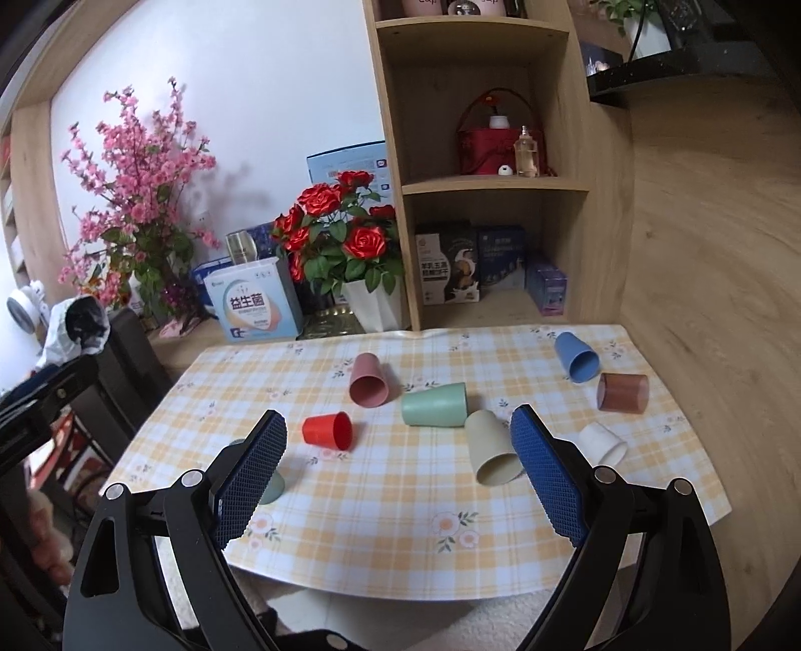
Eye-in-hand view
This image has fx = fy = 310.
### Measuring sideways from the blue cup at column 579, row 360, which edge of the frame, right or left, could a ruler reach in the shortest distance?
right

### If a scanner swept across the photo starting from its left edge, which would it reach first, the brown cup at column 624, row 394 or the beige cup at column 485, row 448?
the beige cup

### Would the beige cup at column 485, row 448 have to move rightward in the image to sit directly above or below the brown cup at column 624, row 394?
yes

